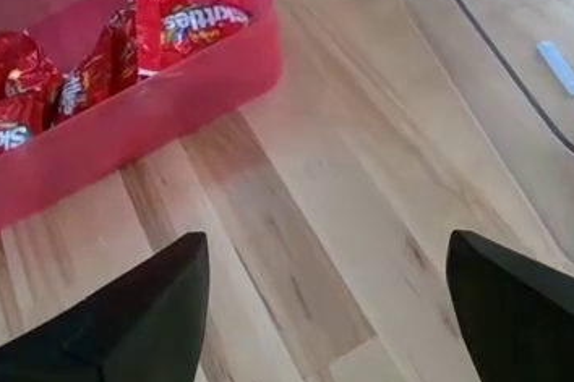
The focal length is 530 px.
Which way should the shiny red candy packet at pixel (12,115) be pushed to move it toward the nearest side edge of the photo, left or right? Left.
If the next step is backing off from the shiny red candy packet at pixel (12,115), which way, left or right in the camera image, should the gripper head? Right.
